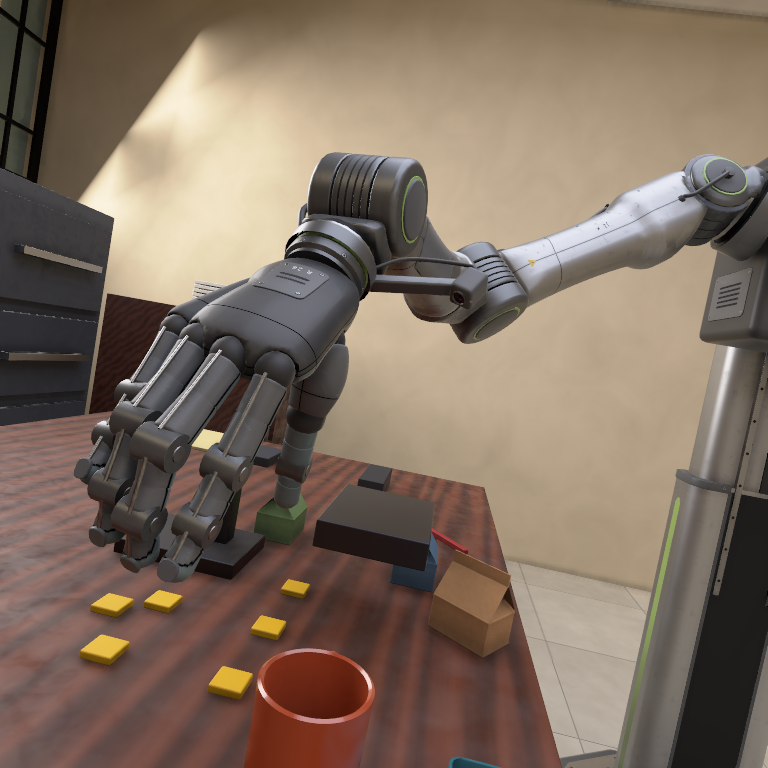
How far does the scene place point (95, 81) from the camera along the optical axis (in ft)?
11.073

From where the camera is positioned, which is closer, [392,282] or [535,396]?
[392,282]

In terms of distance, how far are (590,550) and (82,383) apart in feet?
8.952

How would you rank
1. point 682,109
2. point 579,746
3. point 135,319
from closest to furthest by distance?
point 579,746 → point 135,319 → point 682,109

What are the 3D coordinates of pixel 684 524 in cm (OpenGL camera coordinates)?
(56.9, -26.6, -102.4)

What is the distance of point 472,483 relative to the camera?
3178 mm

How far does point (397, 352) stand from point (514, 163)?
126.5cm

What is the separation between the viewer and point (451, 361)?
316.8cm

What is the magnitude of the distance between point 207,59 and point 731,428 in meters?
3.516

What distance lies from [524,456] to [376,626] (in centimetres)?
264.6

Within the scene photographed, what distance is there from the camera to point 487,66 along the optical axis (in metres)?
3.086

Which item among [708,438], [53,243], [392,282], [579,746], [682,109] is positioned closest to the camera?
[392,282]

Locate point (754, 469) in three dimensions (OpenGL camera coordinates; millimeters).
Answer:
(678, -156, -990)

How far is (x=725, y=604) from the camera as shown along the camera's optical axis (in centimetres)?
100.0

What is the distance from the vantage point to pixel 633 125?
300.2 centimetres

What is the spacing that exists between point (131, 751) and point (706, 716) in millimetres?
1064

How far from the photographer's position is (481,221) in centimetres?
312.0

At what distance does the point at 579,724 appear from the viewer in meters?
1.744

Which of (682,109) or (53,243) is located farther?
(682,109)

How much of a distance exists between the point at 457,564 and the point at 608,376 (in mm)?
2691

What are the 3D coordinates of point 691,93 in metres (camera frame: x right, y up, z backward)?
(1.681, 1.588, -2.960)

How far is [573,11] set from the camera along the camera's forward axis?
301.9 cm
